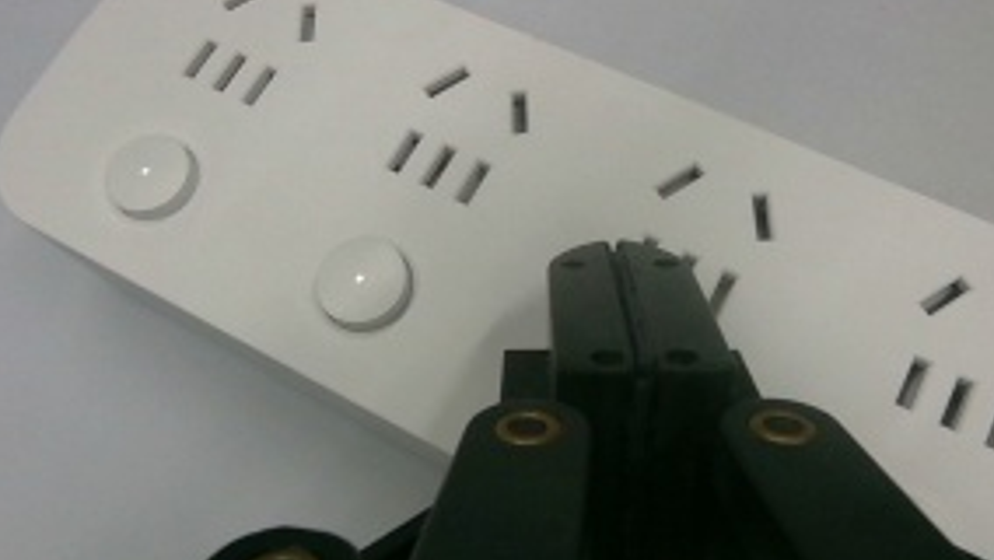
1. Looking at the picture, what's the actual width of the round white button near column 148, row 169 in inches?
0.6 in
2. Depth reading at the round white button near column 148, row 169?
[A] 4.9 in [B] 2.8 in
A
